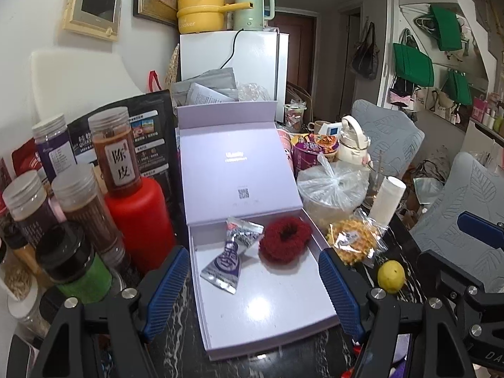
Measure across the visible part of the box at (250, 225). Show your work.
Real span ≈ 22.7 cm
Endpoints: (188, 234), (308, 218)
Span in pixels = √((308 − 188)² + (234 − 218)²) = 121 px
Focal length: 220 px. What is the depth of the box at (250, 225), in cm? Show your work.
Depth = focal length × real span ÷ span in pixels = 220 × 22.7 ÷ 121 = 41.3 cm
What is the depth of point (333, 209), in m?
0.380
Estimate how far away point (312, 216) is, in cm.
40.9
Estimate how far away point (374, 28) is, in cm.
144.9
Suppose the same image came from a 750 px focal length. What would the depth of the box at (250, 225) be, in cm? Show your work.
Depth = focal length × real span ÷ span in pixels = 750 × 22.7 ÷ 121 = 140.7 cm
